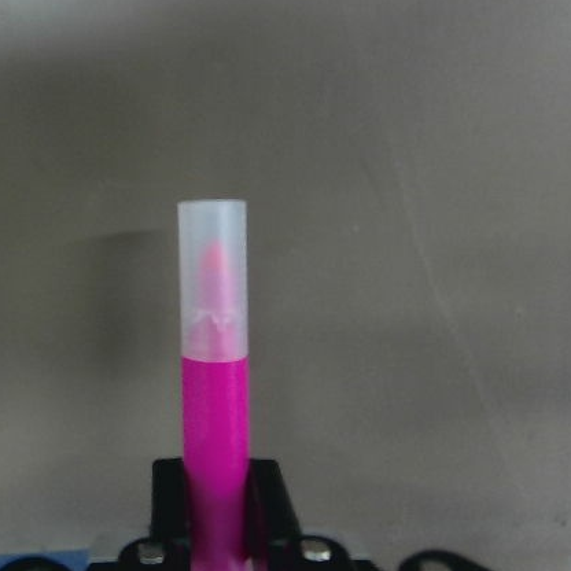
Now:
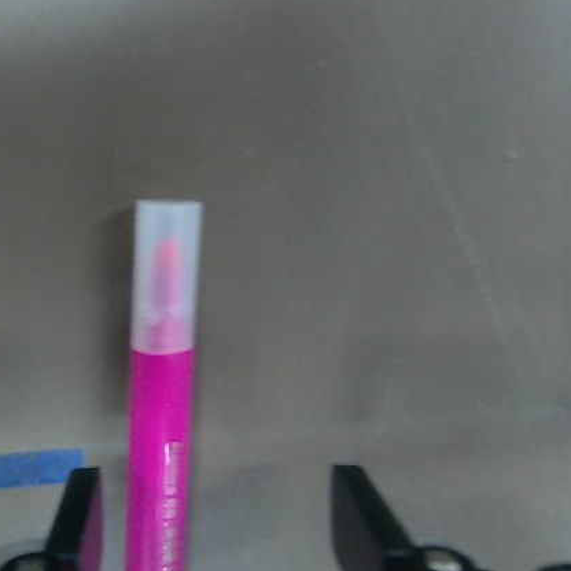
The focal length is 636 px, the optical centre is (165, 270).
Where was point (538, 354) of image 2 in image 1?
[539, 477]
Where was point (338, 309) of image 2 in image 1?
[363, 433]
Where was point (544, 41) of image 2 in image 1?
[553, 211]
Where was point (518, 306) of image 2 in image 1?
[522, 435]
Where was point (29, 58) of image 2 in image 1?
[96, 210]
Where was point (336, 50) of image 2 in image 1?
[370, 212]
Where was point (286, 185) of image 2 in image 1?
[320, 326]
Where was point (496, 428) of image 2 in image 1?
[499, 539]
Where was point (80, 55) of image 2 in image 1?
[141, 209]
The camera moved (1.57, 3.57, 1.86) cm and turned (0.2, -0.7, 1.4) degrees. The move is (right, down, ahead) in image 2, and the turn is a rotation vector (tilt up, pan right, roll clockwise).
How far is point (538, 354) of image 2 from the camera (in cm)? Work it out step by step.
Same point in image 1: (539, 477)
Lens distortion: small
Corrected for the turn = (539, 477) rotated by (-0.2, 0.7, -1.4) degrees = (555, 472)
Shift in y = 472 - 354 = 118 px
Pixels from centre = 472 - 270 = 202 px
Depth = (focal length * move down - pixels from centre * move ahead) / shift = (636 * 3.57 - 202 * 1.86) / 118 = (2270.52 - 375.72) / 118 = 1894.8 / 118 = 16.1 cm
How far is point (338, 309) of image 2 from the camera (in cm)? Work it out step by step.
Same point in image 1: (363, 433)
Lens distortion: small
Corrected for the turn = (363, 433) rotated by (-0.2, 0.7, -1.4) degrees = (376, 431)
Shift in y = 431 - 309 = 122 px
Pixels from centre = 431 - 270 = 161 px
Depth = (focal length * move down - pixels from centre * move ahead) / shift = (636 * 3.57 - 161 * 1.86) / 122 = (2270.52 - 299.46) / 122 = 1971.06 / 122 = 16.2 cm
